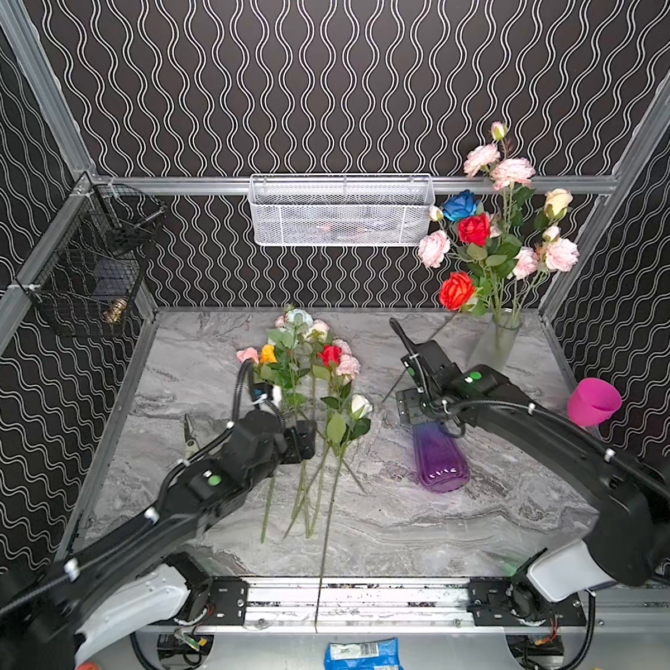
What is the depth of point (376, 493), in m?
0.89
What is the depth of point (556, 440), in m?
0.50
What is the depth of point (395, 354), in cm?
112.6
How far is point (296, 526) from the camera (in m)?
0.85
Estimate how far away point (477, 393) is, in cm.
57.8
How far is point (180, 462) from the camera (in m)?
0.61
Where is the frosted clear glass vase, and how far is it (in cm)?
(506, 322), 95.5 cm
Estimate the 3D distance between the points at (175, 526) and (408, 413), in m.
0.43
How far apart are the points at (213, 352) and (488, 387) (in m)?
0.76
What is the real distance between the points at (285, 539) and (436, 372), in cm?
46.5
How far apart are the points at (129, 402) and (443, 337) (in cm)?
84.1
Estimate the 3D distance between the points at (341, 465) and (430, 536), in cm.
22.8
